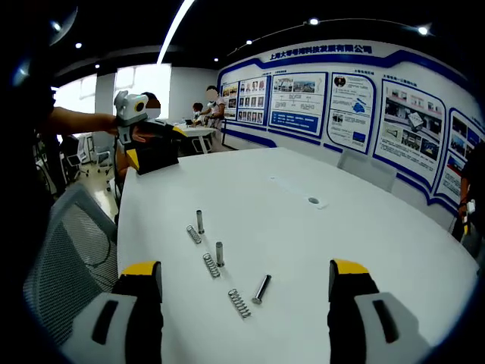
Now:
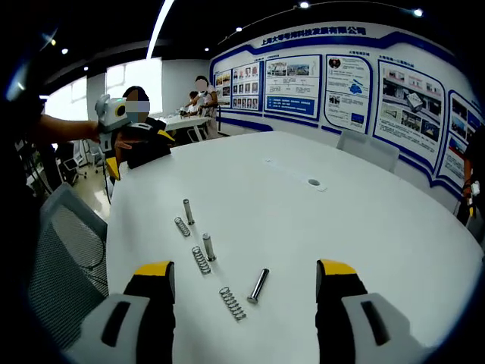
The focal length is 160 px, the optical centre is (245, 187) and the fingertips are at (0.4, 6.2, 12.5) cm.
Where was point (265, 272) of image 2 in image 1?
[267, 277]
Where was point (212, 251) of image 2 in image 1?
[222, 258]
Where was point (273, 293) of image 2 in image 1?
[276, 297]
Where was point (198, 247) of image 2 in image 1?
[209, 254]
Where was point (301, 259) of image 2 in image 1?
[301, 268]
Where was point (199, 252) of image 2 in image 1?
[210, 258]
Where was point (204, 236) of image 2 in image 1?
[217, 245]
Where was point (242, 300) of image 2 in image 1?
[247, 301]
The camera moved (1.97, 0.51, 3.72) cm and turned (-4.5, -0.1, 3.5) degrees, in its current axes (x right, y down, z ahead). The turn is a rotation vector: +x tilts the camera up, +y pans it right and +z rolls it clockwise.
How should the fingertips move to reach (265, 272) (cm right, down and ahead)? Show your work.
Match in image 1: (267, 277)
Lens distortion: too large to triangulate
Depth ≈ 21.8 cm
Right of the camera ≈ 3.0 cm
Down from the camera ≈ 12.9 cm
Offset = (right, down, depth) - fingertips = (3.0, 12.9, 21.8) - (0.4, 6.2, 12.5) = (2.6, 6.7, 9.3) cm
If I closed now, would that point be between the fingertips? no
